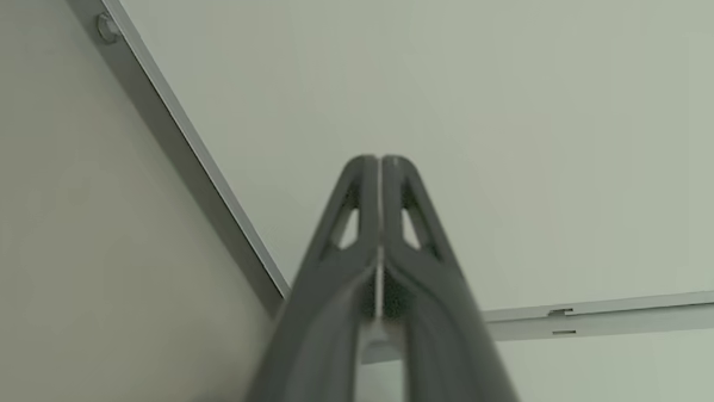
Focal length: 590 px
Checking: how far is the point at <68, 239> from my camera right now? Its depth is about 0.643 m.
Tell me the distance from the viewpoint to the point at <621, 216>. Depth: 0.739 m.
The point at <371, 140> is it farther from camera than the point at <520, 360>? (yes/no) No.
